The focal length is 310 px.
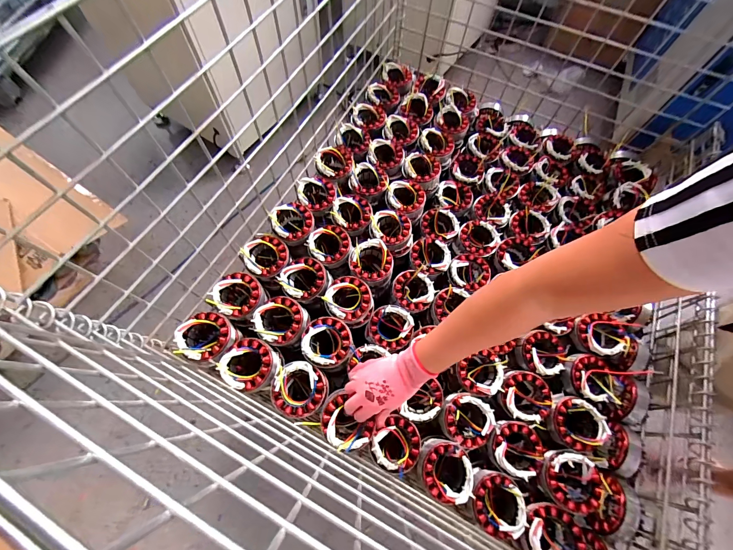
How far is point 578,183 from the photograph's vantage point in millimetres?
748

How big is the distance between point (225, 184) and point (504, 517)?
2.258 feet

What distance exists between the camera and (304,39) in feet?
1.765

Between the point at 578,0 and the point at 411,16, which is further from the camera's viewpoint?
the point at 411,16

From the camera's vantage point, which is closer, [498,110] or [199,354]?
[199,354]

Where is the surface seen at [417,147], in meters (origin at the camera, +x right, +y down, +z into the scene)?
(0.123, -0.315, 0.761)

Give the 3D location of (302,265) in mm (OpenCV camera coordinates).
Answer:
(-122, -19, 589)

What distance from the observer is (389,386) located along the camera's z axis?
1.473 feet

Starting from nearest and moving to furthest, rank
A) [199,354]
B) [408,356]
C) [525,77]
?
[408,356]
[199,354]
[525,77]

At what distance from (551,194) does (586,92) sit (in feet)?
0.886

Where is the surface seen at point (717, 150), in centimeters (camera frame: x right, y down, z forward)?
(75.5, -26.7, 66.7)

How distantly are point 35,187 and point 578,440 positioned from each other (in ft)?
4.611

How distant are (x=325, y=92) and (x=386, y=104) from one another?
8.53 inches

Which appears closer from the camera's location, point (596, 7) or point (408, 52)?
point (596, 7)

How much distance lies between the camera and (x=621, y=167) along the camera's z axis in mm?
761

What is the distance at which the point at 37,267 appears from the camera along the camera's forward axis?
0.747m

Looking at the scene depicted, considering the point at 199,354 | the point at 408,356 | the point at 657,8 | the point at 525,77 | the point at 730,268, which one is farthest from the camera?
the point at 525,77

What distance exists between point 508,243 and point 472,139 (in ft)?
0.974

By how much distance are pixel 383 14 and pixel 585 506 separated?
1.041 m

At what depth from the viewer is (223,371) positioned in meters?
0.498

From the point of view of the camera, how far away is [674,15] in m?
0.577

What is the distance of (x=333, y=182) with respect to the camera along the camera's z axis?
0.679 metres

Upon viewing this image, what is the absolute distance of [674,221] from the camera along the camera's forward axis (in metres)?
0.206
